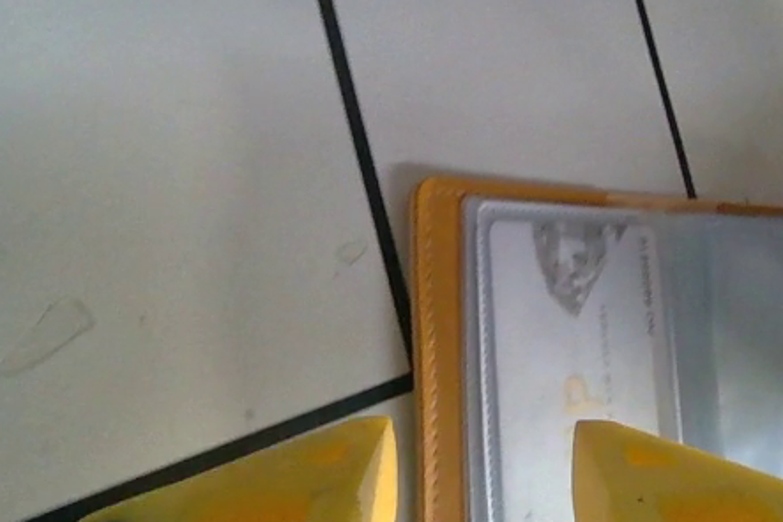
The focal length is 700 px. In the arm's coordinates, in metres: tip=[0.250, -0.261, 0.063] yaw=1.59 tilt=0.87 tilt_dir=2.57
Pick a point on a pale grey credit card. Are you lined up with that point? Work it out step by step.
Pale grey credit card: at (564, 335)
Going straight down, the gripper lands at: (329, 421)
Gap right in the picture ~ 0.054 m
Gap up in the picture ~ 0.018 m
Picture right, in the arm's axes = (cos(yaw), sin(yaw)) = (cos(1.59), sin(1.59)) = (-0.019, 1.000)
Picture up, in the arm's axes = (-sin(yaw), cos(yaw)) = (-1.000, -0.019)
Move = gap right * picture right + gap up * picture up = 0.054 * (-0.019, 1.000) + 0.018 * (-1.000, -0.019) = (-0.019, 0.054) m
Goal = tip + move = (0.250, -0.261) + (-0.019, 0.054) = (0.231, -0.207) m
Distance to move = sqrt((-0.019)**2 + 0.054**2) = 0.057 m
Lined up (within 0.02 m)? 0.057 >= 0.02, so no
